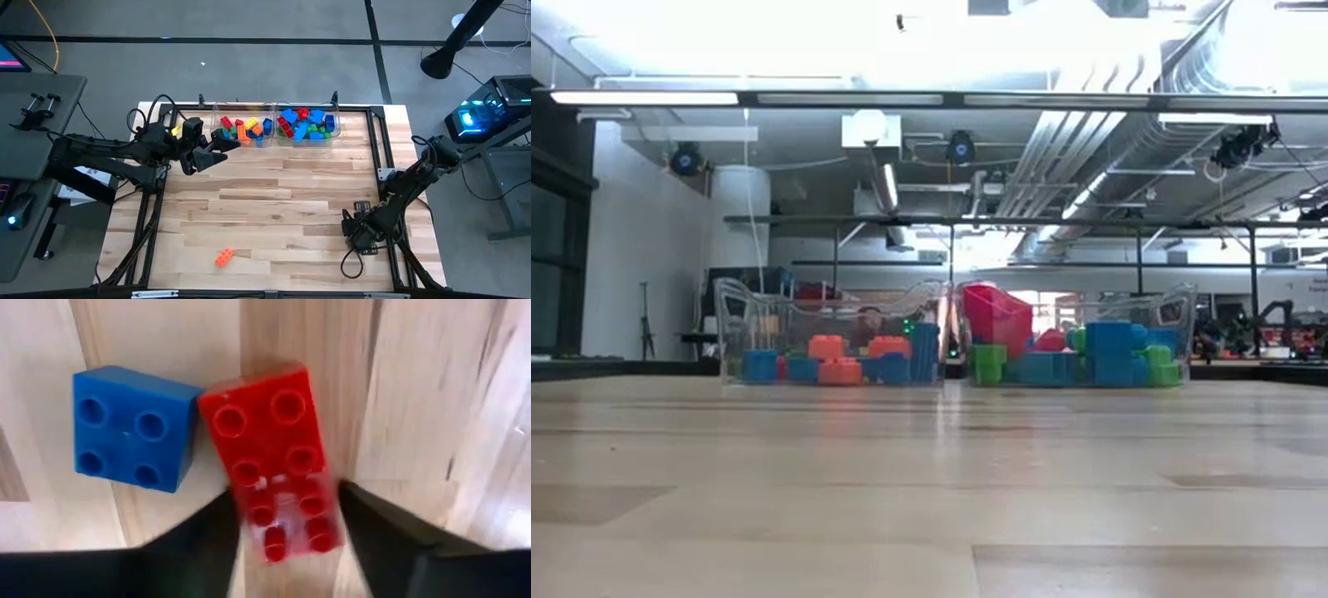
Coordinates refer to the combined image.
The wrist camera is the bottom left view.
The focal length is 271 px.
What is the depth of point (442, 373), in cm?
9.2
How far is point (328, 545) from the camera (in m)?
0.10
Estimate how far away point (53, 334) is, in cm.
8.6
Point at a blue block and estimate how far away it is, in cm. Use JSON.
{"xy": [133, 428], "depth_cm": 7.8}
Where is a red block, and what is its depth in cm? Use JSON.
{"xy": [273, 461], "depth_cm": 8.1}
